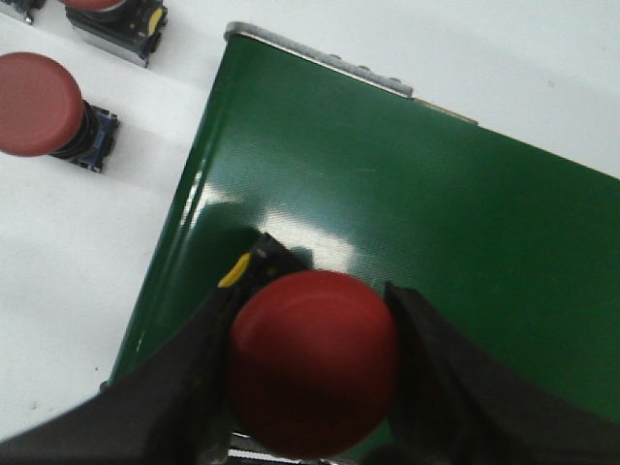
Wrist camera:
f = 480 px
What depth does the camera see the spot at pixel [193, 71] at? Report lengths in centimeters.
25.7 centimeters
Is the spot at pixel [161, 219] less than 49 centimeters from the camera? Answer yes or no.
yes
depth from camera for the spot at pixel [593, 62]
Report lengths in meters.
0.298 meters
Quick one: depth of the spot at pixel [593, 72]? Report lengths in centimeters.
29.8 centimeters
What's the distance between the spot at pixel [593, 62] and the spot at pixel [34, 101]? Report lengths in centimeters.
30.6 centimeters
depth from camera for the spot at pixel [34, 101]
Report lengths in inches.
6.8 inches
